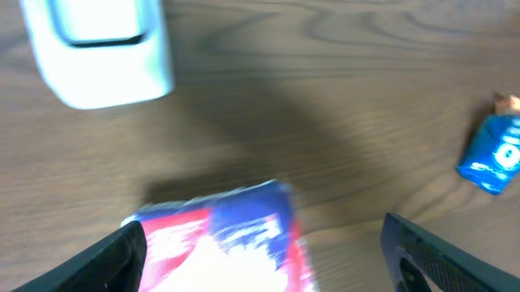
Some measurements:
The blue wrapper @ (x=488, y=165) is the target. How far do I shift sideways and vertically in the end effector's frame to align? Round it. right 28 cm / down 8 cm
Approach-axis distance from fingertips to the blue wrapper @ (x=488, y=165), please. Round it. about 21 cm
